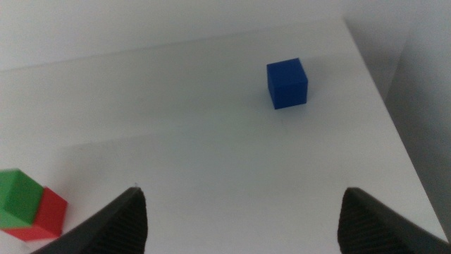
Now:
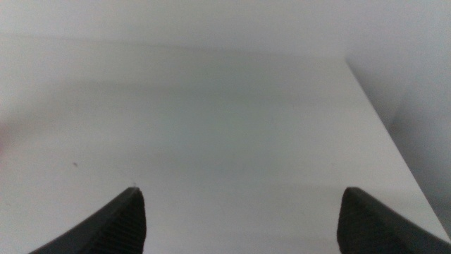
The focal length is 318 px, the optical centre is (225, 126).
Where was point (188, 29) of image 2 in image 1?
[193, 28]
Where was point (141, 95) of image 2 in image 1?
[172, 124]
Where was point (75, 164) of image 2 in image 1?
hidden
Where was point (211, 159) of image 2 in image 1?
[246, 185]
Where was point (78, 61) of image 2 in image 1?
[107, 96]
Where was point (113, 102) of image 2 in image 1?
[152, 138]
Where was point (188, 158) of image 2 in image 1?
[228, 187]
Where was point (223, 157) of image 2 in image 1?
[256, 180]
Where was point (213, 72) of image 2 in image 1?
[227, 76]
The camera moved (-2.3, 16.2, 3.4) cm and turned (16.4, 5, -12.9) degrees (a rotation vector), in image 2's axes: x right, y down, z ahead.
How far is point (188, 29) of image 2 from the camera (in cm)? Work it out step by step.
In image 1: (193, 28)
Lens distortion: small
Corrected for the turn = (193, 28) rotated by (-16.4, -5, 12.9) degrees = (179, 113)
Parallax in y = 113 - 29 = 84 px
Pixels from centre = 113 - 126 = -13 px
Depth = (focal length · move down - pixels from centre · move ahead) / parallax = (318 · 16.2 - (-13) · 3.4) / 84 = (5151.6 - (-44.2)) / 84 = 5195.8 / 84 = 61.9 cm
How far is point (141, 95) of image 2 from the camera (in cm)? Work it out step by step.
In image 1: (172, 124)
Lens distortion: small
Corrected for the turn = (172, 124) rotated by (-16.4, -5, 12.9) degrees = (132, 202)
Parallax in y = 202 - 95 = 107 px
Pixels from centre = 202 - 126 = 76 px
Depth = (focal length · move down - pixels from centre · move ahead) / parallax = (318 · 16.2 - 76 · 3.4) / 107 = (5151.6 - 258.4) / 107 = 4893.2 / 107 = 45.7 cm
